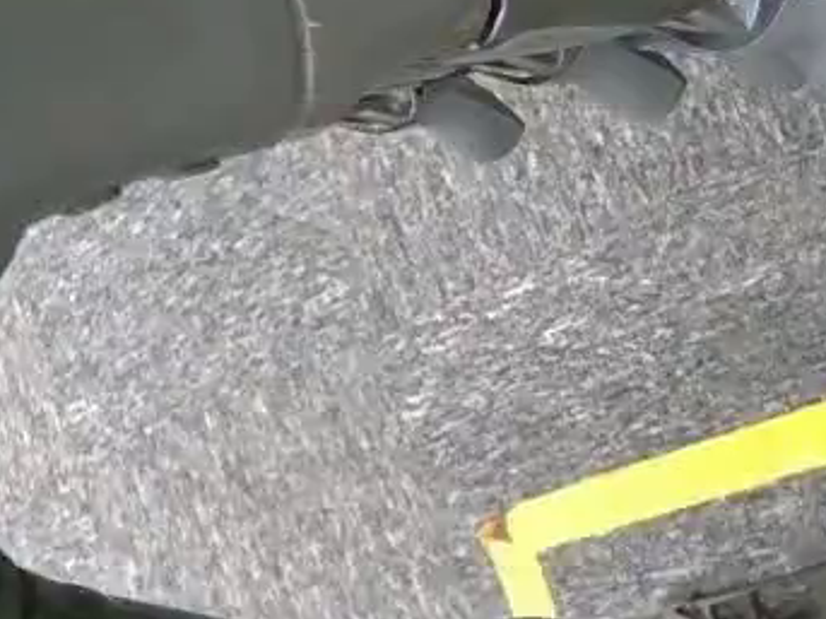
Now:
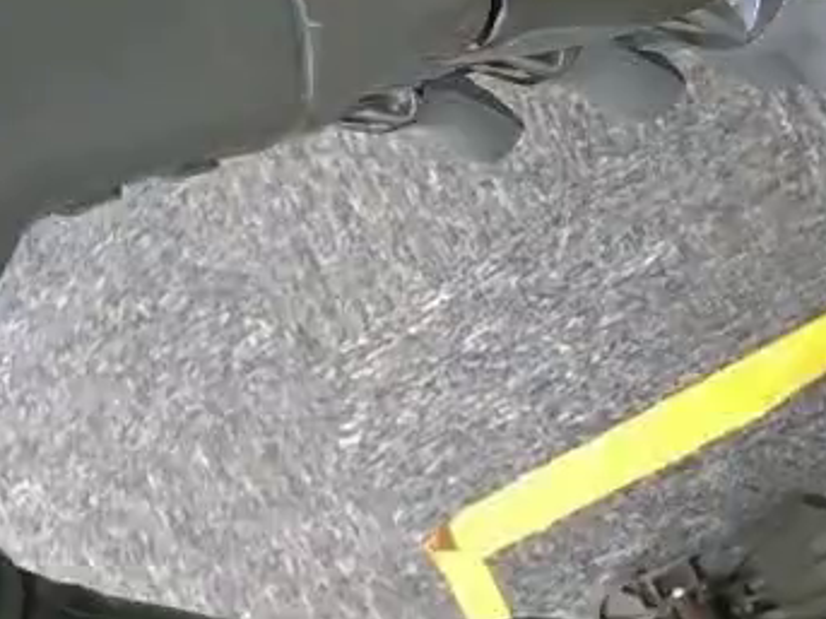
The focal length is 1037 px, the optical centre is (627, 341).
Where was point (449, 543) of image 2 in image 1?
[502, 532]
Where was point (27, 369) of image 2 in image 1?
[95, 290]
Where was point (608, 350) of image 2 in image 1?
[693, 366]
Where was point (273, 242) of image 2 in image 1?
[357, 202]
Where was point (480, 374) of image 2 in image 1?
[556, 370]
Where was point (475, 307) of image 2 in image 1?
[559, 300]
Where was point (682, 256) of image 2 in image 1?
[785, 283]
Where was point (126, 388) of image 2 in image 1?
[192, 325]
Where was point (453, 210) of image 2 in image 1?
[549, 199]
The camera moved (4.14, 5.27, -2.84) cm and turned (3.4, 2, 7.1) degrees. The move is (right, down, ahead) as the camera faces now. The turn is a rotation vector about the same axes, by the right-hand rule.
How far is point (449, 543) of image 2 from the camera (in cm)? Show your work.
In image 1: (502, 532)
Lens distortion: small
With the camera's turn undone = (502, 532) rotated by (-3.4, -2, -7.1) degrees = (492, 614)
Parallax in y = 614 - 543 = 71 px
Pixels from centre = 614 - 341 = 273 px
Depth = (focal length * move down - pixels from centre * move ahead) / parallax = (1037 * 5.27 - 273 * (-2.84)) / 71 = (5464.99 - (-775.32)) / 71 = 6240.31 / 71 = 87.9 cm
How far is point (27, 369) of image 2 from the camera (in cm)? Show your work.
In image 1: (95, 290)
Lens distortion: small
With the camera's turn undone = (95, 290) rotated by (-3.4, -2, -7.1) degrees = (50, 421)
Parallax in y = 421 - 369 = 52 px
Pixels from centre = 421 - 341 = 80 px
Depth = (focal length * move down - pixels from centre * move ahead) / parallax = (1037 * 5.27 - 80 * (-2.84)) / 52 = (5464.99 - (-227.2)) / 52 = 5692.19 / 52 = 109.5 cm
